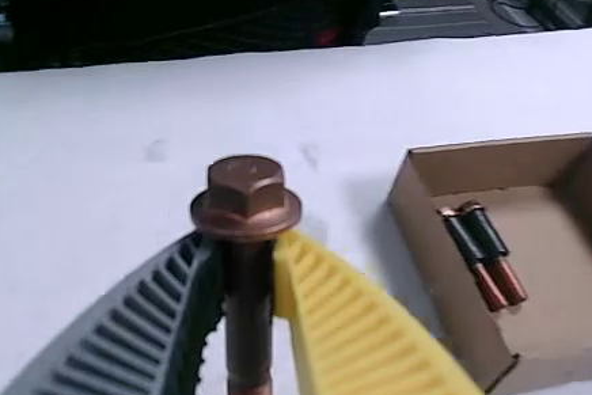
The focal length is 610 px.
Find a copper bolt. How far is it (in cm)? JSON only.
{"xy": [246, 285], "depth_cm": 11.5}
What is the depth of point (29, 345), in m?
0.322
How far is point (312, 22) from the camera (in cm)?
74.2
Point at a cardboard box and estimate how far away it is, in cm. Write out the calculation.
Pixel: (447, 306)
Endpoints: (529, 138), (579, 380)
Apparent span = sqrt((579 - 529)^2 + (380 - 138)^2) = 247 px
Real span: about 15.5 cm
Distance from the camera = focal length * real span / apparent span = 610 * 15.5 / 247 = 38.3 cm
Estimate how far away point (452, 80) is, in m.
0.534
